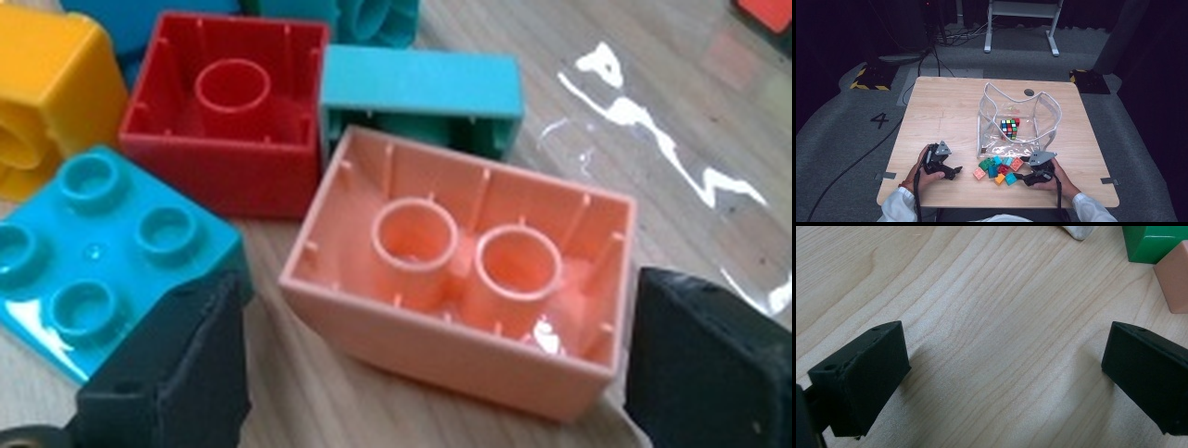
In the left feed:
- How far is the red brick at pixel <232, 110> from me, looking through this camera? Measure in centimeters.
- 10.9 cm.
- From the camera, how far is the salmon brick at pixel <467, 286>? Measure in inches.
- 3.9 in.
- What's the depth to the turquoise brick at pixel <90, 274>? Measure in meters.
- 0.093 m.
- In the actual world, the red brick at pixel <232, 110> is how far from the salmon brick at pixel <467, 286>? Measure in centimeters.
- 4.9 cm.
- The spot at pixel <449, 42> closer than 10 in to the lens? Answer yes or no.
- Yes.
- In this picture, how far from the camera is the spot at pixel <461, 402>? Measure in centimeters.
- 10.6 cm.
